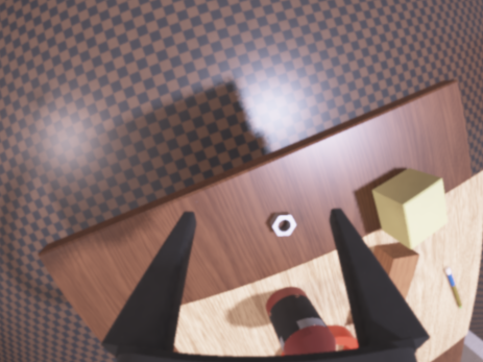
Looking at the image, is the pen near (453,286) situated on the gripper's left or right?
right
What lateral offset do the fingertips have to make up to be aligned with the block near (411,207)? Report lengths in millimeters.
133 mm right
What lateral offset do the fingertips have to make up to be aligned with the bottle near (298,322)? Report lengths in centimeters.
3.0 cm right
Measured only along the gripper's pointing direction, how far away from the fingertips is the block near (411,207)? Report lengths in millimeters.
76 mm
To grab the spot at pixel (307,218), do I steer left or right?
right
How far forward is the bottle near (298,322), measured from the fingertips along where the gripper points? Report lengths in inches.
0.6 in
